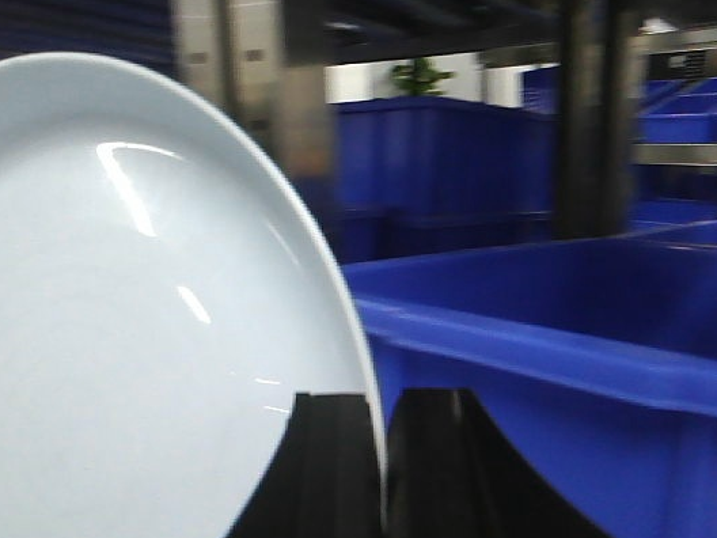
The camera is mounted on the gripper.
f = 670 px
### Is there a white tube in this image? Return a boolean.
false

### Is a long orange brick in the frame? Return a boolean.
false

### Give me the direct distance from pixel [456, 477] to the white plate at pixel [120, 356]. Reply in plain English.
Approximately 12.0 centimetres.

